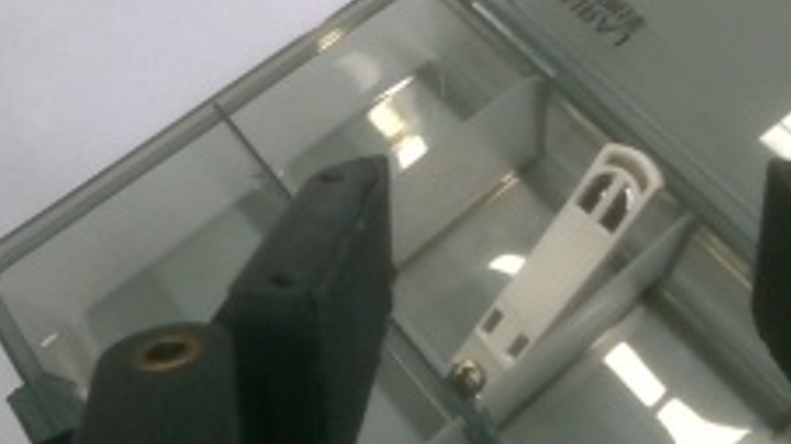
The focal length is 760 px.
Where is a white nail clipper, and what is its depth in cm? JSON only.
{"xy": [617, 187], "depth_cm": 16.6}
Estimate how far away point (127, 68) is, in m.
0.237
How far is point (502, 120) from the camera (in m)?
0.185
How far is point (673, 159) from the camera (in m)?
0.206
